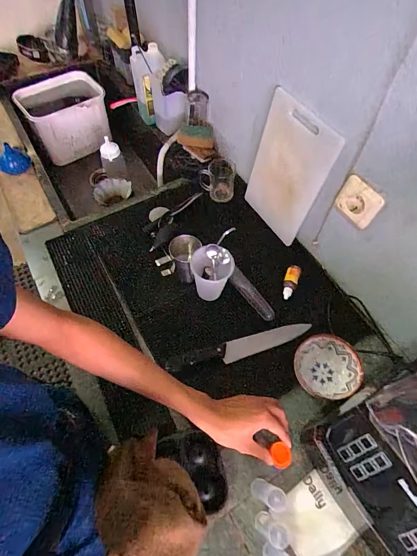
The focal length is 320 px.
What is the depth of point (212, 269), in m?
0.650
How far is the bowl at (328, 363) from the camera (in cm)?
62.8
